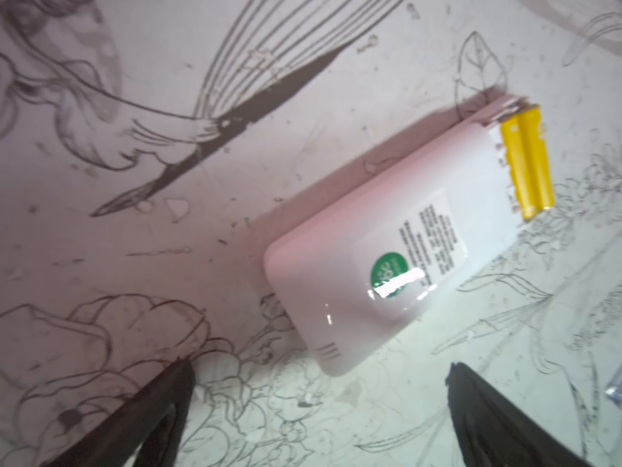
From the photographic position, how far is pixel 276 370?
109 millimetres

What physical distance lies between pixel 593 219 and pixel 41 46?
9.96 inches

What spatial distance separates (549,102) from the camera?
124 mm

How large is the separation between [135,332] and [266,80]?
92 mm

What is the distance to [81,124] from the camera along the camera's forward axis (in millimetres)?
78

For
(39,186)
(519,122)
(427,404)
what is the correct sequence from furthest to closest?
(427,404) → (519,122) → (39,186)

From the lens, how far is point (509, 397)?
154 millimetres

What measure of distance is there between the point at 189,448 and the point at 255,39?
5.61 inches

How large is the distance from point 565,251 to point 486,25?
0.400 ft

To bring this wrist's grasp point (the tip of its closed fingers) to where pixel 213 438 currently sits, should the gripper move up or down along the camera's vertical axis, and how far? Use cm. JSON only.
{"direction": "down", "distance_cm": 2.7}

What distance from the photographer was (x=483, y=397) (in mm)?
74

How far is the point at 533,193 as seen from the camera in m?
0.11

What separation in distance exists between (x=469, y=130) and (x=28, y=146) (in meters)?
0.14

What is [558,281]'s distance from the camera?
0.487 feet

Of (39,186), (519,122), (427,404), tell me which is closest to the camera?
(39,186)

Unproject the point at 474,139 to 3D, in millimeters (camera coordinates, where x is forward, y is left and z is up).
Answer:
(97, -62, 34)

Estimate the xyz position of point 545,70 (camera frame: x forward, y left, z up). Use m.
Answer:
(0.120, -0.112, 0.072)

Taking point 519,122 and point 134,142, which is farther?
point 519,122

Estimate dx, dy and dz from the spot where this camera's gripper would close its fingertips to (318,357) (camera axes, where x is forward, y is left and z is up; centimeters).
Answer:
(0.0, -0.1, 0.7)

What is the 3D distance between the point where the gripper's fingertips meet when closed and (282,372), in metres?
0.02

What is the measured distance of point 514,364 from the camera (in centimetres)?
15.0

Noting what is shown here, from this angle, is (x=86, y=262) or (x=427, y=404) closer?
(x=86, y=262)

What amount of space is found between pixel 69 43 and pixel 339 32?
8.2 centimetres

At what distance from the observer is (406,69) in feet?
0.33

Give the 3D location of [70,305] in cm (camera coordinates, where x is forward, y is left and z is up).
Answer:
(8.6, 7.6, -2.1)

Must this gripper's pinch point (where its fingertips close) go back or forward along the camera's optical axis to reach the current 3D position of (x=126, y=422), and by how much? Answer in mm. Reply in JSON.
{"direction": "back", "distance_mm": 26}
